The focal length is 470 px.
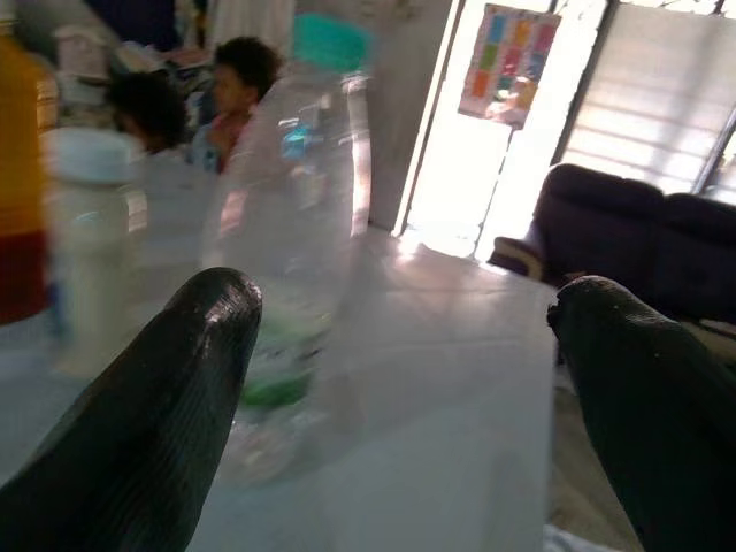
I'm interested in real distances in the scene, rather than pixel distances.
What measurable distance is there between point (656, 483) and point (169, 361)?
7.2 centimetres

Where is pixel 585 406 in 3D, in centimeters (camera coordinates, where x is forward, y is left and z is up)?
(8.6, -4.0, -2.5)

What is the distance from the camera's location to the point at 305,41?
16.7 cm

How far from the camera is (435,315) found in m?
0.481

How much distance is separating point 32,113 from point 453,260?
53.7 cm

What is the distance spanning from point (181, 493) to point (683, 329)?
8.0 cm

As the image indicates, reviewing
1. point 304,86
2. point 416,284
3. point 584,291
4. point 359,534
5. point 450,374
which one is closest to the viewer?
point 584,291

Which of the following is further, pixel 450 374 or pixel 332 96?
pixel 450 374

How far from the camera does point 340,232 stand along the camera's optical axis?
0.176m

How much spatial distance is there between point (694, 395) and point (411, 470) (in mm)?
219

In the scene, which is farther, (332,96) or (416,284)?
(416,284)

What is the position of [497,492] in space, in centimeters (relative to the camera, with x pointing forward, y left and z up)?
(26.0, -7.3, -12.5)

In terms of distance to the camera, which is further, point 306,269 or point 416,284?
point 416,284

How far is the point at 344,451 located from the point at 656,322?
0.706 feet

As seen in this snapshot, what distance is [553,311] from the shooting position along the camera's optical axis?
0.338 ft

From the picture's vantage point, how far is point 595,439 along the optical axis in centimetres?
8.3

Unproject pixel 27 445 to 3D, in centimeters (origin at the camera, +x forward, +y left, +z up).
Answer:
(21.4, 15.7, -8.1)

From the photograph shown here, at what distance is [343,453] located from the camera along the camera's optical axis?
0.258 metres

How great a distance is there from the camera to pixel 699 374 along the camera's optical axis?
0.213ft

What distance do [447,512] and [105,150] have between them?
0.248 meters

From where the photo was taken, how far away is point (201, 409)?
68 mm

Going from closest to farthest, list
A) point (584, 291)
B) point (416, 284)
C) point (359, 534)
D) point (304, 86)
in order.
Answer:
point (584, 291)
point (304, 86)
point (359, 534)
point (416, 284)

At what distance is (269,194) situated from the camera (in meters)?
0.170
